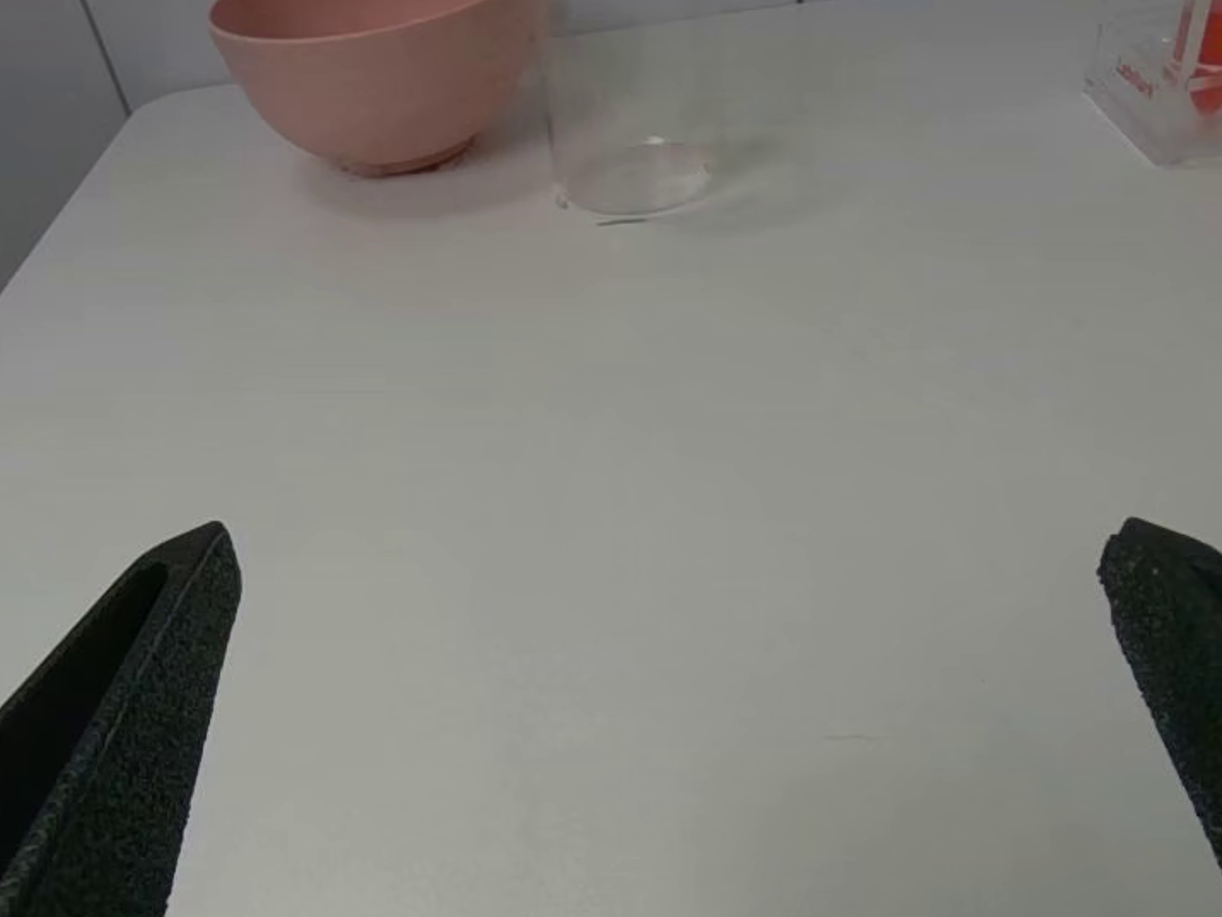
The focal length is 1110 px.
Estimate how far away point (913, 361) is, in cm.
36.0
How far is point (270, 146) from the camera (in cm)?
55.6
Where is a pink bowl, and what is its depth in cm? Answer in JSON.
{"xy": [378, 65], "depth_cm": 45.2}
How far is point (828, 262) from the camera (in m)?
0.409
